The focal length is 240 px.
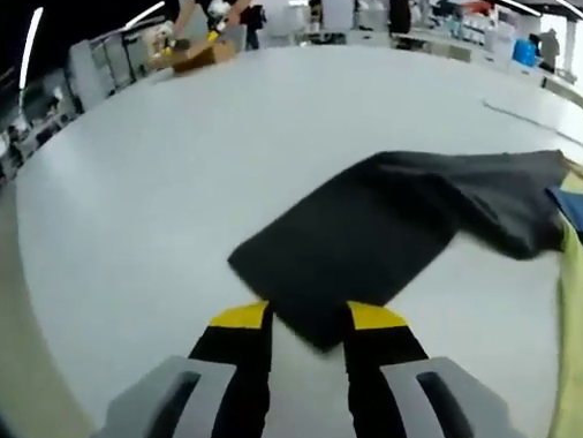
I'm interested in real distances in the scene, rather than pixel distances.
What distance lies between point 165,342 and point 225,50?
1.06 metres

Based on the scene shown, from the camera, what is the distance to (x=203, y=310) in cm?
13.6

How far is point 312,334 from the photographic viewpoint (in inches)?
4.72

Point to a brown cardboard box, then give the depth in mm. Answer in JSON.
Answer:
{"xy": [189, 50], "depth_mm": 741}

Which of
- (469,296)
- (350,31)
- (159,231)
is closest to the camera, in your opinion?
(469,296)

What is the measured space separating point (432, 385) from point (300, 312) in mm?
86

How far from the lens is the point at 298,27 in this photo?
186.4 cm

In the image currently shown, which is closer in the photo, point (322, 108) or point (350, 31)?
point (322, 108)

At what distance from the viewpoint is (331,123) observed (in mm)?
286

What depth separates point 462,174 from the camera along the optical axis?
0.589ft

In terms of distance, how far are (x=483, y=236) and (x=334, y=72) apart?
0.49 m

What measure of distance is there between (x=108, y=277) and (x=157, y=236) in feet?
0.19

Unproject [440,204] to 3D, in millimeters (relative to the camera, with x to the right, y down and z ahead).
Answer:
(110, -9, 156)

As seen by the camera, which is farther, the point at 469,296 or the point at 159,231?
the point at 159,231

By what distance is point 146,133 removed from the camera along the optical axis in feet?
1.22

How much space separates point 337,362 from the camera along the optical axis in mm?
108

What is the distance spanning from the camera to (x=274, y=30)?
2.02 metres

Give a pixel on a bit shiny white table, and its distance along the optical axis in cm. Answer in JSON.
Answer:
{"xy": [156, 159], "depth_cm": 28.5}

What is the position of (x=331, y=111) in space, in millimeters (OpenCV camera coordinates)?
(55, -150, 316)
